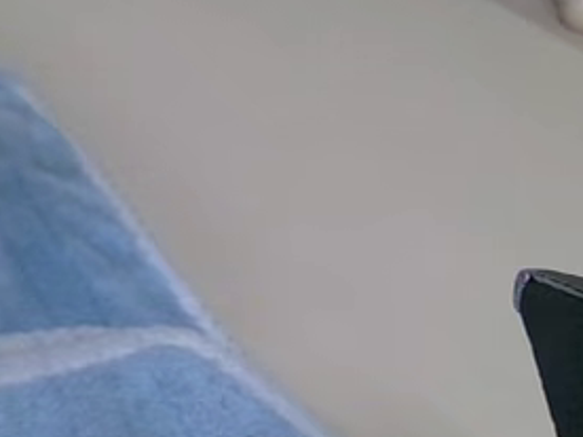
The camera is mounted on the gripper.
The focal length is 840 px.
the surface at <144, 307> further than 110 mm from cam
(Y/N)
Y

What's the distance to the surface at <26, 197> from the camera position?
267 mm

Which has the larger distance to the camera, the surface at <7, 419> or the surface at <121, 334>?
the surface at <121, 334>

